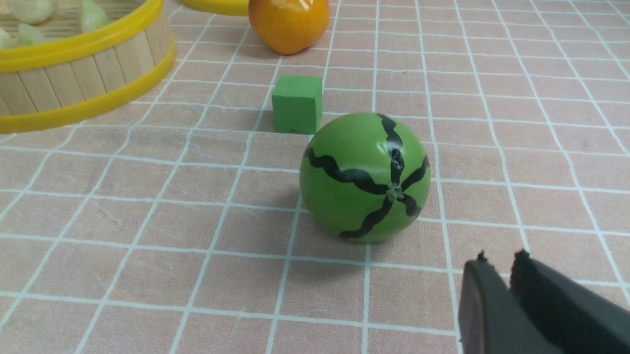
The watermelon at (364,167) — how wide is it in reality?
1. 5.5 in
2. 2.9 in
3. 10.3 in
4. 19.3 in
2
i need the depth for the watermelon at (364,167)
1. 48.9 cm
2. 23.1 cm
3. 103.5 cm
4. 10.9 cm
2
